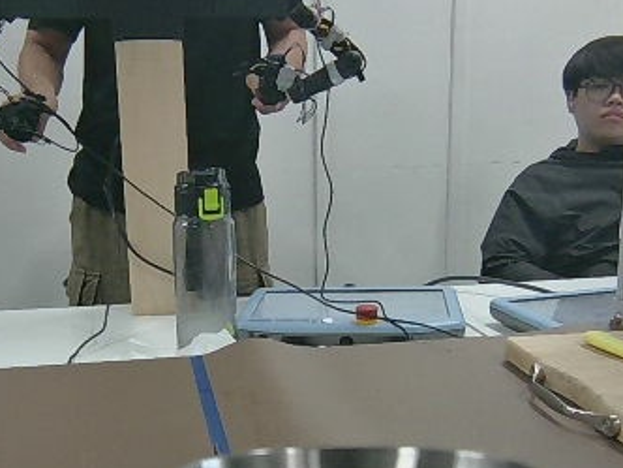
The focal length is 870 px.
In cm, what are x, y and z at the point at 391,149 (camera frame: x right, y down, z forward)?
(24.4, -25.7, 273.1)

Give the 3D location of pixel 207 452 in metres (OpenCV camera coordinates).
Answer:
(-0.061, 0.128, 0.503)

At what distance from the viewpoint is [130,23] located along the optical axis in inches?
49.05

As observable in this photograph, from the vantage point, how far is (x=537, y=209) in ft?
6.42

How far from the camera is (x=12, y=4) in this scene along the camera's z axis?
121.6 cm

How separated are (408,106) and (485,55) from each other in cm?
28.2

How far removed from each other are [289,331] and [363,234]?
1.67 m

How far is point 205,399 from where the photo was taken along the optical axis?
1.956 ft

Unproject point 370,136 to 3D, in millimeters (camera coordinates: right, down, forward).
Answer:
(179, -295, 2711)

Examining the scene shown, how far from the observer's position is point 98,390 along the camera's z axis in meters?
0.62

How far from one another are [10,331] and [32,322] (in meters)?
0.05

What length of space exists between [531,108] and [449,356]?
224.5 centimetres

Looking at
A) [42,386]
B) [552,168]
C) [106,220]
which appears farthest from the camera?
[552,168]

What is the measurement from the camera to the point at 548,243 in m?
1.92

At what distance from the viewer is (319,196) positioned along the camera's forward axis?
2.70 metres

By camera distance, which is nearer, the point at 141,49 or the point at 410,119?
the point at 141,49

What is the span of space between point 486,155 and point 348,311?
1.74 meters

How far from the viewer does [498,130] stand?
9.163 feet

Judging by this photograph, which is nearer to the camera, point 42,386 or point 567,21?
point 42,386

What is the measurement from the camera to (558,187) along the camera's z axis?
6.480ft

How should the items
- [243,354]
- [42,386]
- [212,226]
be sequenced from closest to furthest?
[42,386]
[243,354]
[212,226]

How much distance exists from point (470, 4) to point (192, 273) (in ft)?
6.56

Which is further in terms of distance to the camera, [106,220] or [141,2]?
[106,220]
